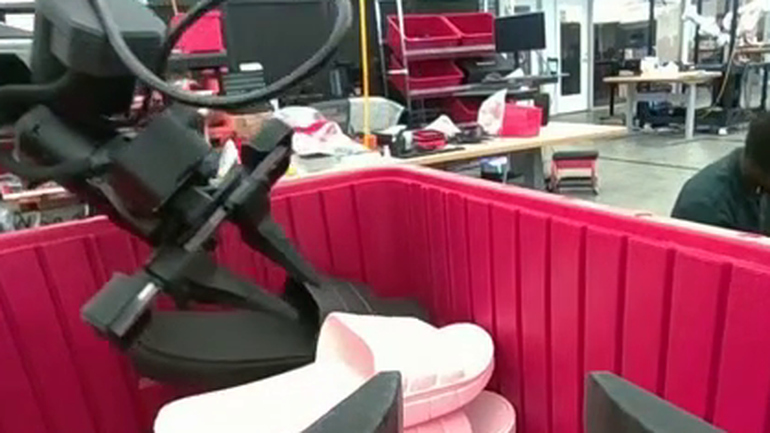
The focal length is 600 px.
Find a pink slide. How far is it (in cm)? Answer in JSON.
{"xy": [221, 428], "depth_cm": 36.8}
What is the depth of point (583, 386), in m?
0.38
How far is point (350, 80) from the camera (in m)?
4.55
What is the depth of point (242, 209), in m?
0.41
